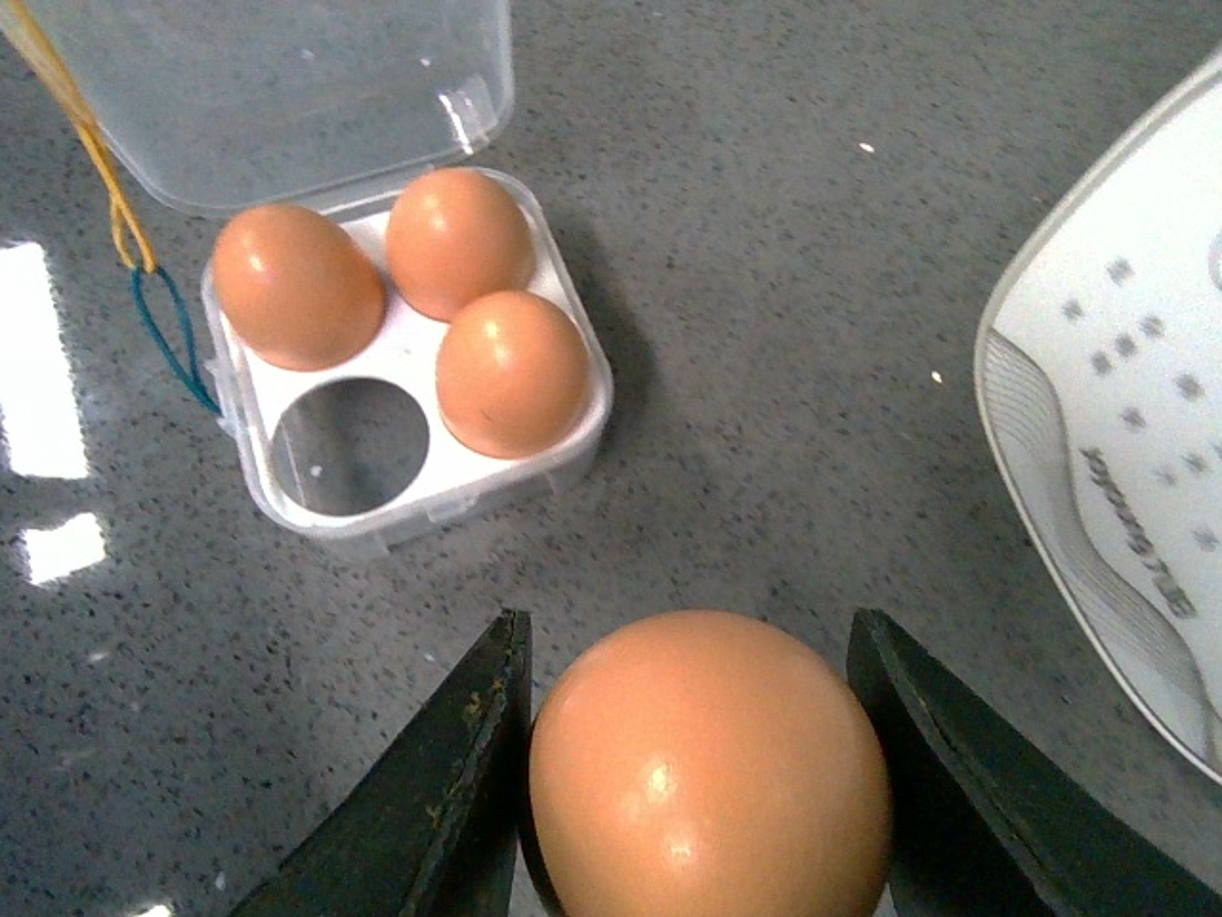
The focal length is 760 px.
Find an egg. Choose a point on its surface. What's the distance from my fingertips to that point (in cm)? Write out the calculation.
Where the fingertips would meet: at (671, 638), depth: about 10.0 cm
Egg: at (711, 772), depth: about 7.2 cm
Ahead = object depth - fingertip depth = 7.2 - 10.0 = -2.8 cm
Right of the fingertips: about 0.2 cm
Down from the fingertips: about 0.6 cm
Total distance = sqrt(ahead^2 + right^2 + down^2) = sqrt((-2.8)^2 + 0.2^2 + 0.6^2) = 2.9 cm
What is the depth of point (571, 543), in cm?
23.4
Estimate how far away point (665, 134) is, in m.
0.298
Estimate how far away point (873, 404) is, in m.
0.257
